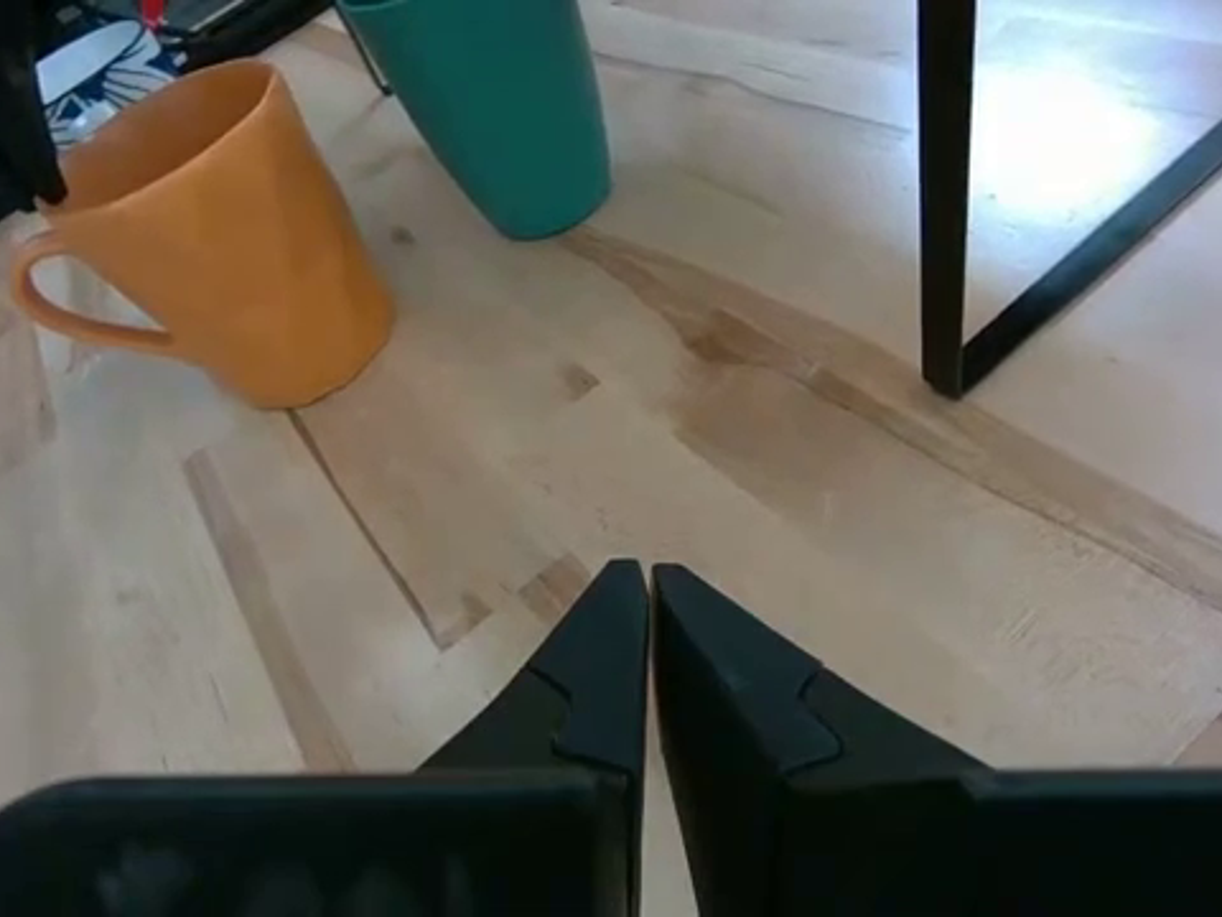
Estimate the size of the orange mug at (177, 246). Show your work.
Physical span ≈ 11.2 cm
Endpoints: (115, 120), (257, 405)
Span in the image = sqrt((257 - 115)^2 + (405 - 120)^2) = 318 px
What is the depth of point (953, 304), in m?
0.190
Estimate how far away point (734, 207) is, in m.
0.301
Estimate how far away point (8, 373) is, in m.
0.427
